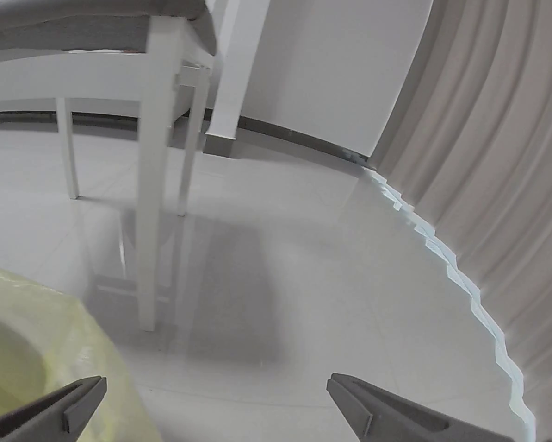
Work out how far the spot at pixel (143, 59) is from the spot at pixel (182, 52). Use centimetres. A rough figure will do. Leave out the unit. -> 4
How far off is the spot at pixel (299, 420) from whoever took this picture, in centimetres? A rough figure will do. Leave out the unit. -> 31
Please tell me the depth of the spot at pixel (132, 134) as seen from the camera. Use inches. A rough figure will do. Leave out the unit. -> 43
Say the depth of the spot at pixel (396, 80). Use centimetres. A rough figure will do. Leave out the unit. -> 168
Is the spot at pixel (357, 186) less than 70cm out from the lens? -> no
